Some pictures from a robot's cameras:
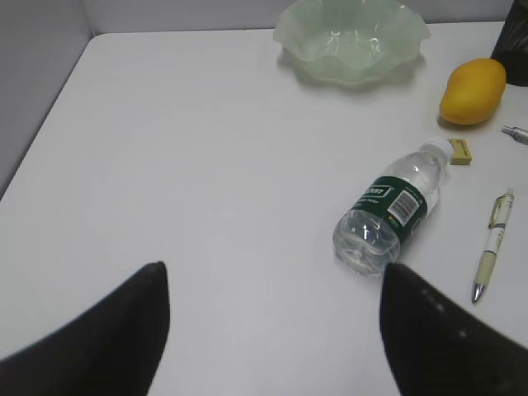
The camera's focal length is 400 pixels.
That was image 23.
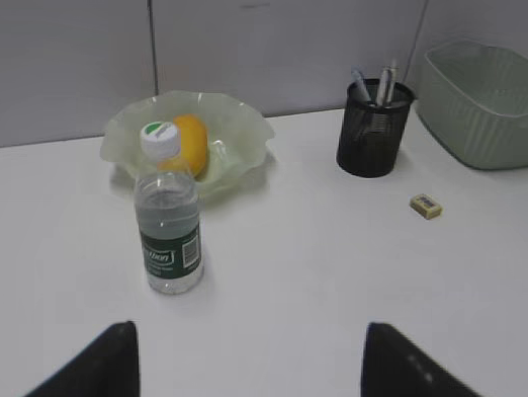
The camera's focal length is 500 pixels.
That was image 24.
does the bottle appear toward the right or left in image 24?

Left.

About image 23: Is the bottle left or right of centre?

Right.

